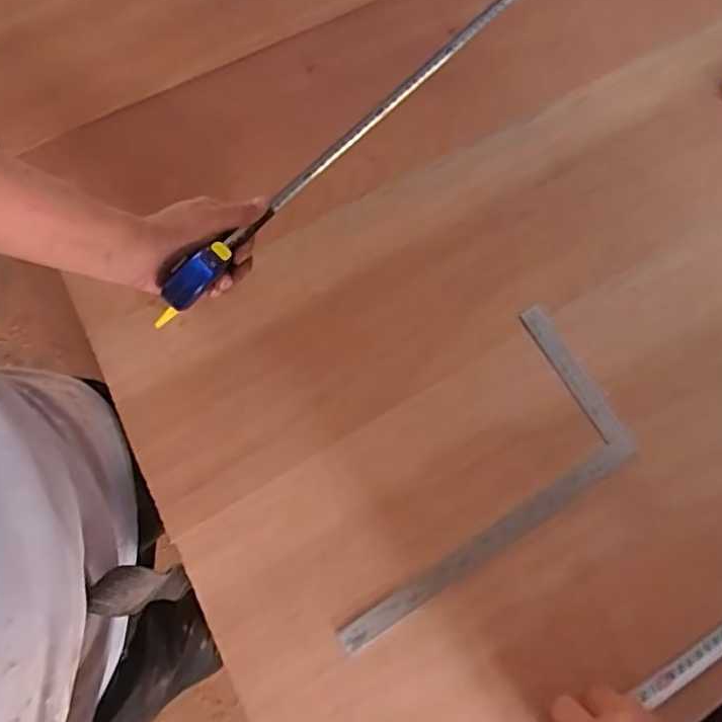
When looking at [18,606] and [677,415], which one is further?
[677,415]

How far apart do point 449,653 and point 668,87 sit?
63.1 cm

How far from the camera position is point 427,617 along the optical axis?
53.9cm

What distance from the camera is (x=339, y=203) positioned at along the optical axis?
1.938 feet

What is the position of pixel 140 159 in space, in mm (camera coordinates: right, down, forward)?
(-245, -227, 609)

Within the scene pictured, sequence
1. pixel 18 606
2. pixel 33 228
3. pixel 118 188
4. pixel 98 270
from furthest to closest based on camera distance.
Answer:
pixel 118 188, pixel 98 270, pixel 33 228, pixel 18 606

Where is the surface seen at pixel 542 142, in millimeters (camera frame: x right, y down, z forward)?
(203, -248, 611)

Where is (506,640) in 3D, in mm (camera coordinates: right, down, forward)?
(122, 222, 539)

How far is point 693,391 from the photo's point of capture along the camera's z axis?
0.576 meters

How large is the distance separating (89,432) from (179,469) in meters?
0.085

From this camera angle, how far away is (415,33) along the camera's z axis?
626 mm

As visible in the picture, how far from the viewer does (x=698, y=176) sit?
0.614 metres

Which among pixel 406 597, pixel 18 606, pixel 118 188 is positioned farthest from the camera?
pixel 118 188

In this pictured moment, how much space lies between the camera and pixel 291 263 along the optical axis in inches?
22.81

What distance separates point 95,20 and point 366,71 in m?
0.322

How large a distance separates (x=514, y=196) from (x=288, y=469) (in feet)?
1.175

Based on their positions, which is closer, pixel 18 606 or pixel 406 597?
pixel 18 606

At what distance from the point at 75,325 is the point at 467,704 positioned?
1.189 metres

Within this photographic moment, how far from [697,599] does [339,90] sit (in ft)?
1.963

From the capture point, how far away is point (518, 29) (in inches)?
23.79

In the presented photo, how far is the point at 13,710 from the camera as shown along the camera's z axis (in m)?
0.304

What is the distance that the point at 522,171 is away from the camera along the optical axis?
23.71 inches
